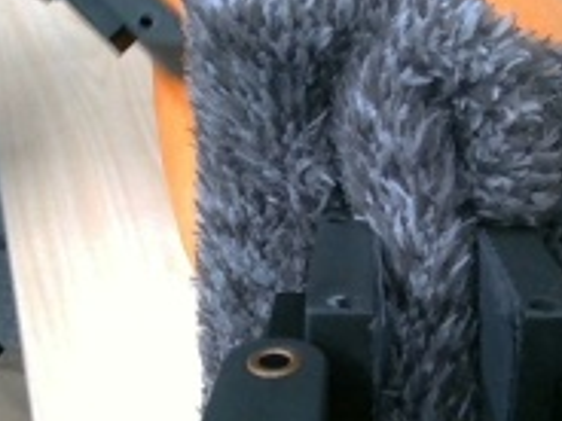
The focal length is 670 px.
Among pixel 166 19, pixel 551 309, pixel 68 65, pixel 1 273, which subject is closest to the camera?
pixel 551 309

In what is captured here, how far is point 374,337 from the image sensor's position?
0.071 metres

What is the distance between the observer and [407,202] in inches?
3.26

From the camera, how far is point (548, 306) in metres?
0.069

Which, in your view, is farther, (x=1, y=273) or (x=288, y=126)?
(x=1, y=273)

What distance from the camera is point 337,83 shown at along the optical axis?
0.281 ft

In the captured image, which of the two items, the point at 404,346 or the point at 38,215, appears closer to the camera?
the point at 404,346

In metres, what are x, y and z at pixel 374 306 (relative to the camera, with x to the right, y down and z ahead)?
(0.010, 0.010, 0.072)

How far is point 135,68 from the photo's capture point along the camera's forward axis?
0.368m

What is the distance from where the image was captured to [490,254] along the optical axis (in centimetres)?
8.0

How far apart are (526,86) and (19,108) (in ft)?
1.168

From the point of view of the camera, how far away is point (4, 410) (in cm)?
37.2

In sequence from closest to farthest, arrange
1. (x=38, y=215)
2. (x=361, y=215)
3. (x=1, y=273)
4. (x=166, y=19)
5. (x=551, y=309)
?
(x=551, y=309)
(x=361, y=215)
(x=166, y=19)
(x=38, y=215)
(x=1, y=273)

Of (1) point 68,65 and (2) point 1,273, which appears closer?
(1) point 68,65

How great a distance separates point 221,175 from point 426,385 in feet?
0.127

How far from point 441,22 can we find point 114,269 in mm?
228

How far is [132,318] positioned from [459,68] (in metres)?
0.211

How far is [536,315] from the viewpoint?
0.220 feet

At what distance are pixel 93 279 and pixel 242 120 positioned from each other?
0.217 meters

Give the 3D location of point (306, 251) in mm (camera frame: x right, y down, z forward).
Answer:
(4, 6, 92)

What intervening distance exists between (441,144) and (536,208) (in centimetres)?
1.5

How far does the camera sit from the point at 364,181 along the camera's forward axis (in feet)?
0.280

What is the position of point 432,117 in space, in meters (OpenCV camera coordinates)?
(0.019, -0.012, 0.082)
